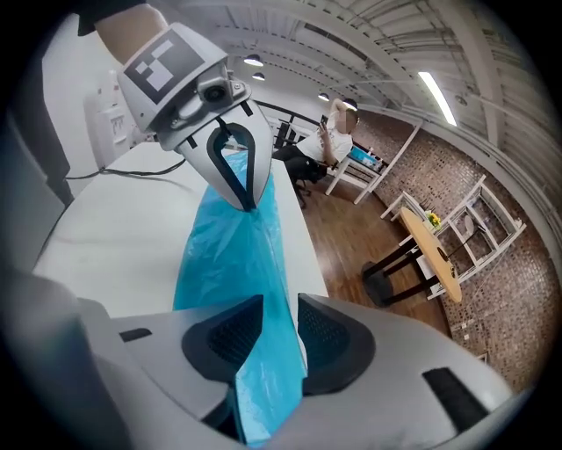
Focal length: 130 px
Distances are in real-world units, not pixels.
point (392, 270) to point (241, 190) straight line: 188.1cm
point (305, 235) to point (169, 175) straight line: 36.2cm
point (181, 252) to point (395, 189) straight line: 421.3cm
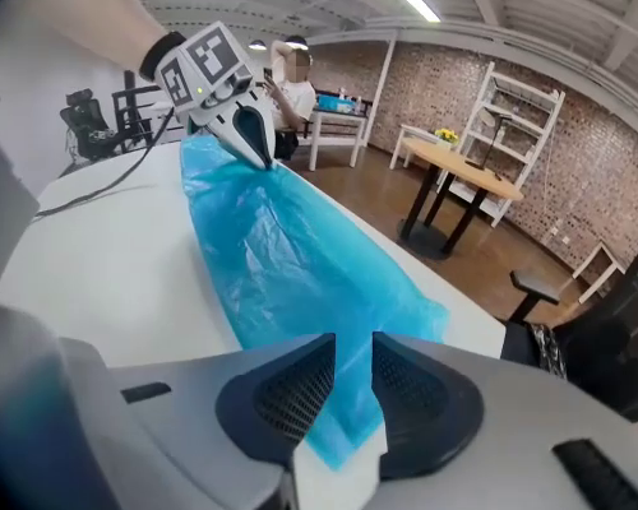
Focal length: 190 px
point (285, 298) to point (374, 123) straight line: 454.3cm
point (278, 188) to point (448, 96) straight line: 379.5cm
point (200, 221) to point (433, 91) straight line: 400.5cm
